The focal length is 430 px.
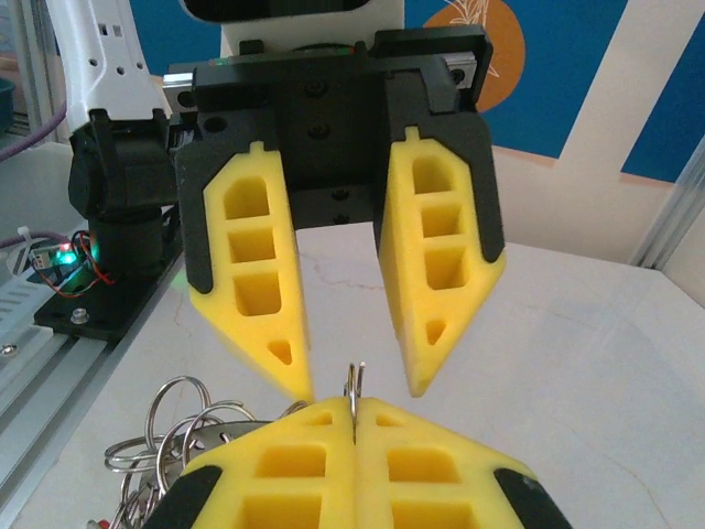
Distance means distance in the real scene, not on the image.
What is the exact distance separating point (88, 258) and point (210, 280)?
1.190 ft

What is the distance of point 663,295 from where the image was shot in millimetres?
634

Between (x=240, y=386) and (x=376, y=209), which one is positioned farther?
(x=240, y=386)

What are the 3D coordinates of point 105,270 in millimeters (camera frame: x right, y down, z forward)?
(-224, 6, 392)

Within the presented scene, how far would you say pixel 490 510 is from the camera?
0.180ft

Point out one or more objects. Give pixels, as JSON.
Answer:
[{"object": "thin wire ring", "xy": [349, 384]}]

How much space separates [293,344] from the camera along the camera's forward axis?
0.098m

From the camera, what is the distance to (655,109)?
2.131 feet

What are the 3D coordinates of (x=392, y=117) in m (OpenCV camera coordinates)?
(0.011, -0.038, 0.112)

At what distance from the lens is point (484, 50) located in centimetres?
13.1

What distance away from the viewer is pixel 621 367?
456mm

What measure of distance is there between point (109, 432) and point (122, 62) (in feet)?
0.896

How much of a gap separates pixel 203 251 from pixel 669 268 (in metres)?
0.863

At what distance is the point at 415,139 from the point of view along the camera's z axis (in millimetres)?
113

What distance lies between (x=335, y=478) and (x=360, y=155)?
0.105 m

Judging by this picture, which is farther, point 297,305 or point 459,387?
point 459,387

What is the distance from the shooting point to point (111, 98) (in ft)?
1.076

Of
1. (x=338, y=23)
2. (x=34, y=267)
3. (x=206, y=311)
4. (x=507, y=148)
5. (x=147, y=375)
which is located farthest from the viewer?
(x=507, y=148)
